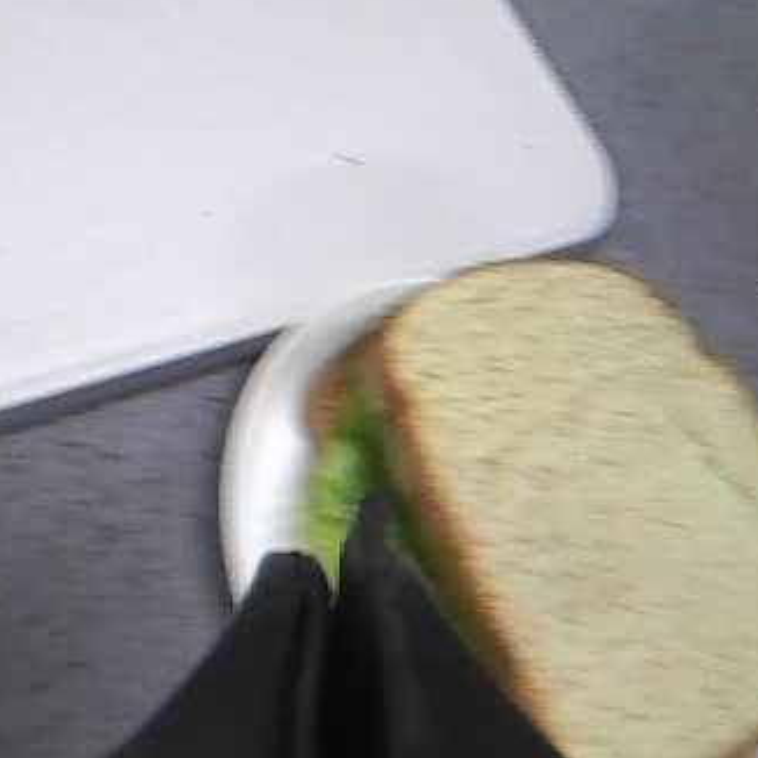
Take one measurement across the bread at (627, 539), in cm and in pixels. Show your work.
Real size ≈ 14.2 cm
Opposite edges: (462, 276), (755, 743)
Size in the image = √((755 − 462)² + (743 − 276)²) = 551 px
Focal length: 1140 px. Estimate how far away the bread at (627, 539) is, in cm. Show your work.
Distance from the camera = focal length × real size / size in the image = 1140 × 14.2 / 551 = 29.4 cm
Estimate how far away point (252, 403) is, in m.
0.32
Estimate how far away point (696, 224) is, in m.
0.47
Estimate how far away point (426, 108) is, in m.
0.42
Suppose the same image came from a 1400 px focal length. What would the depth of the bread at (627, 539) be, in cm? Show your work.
Distance from the camera = focal length × real size / size in the image = 1400 × 14.2 / 551 = 36.1 cm
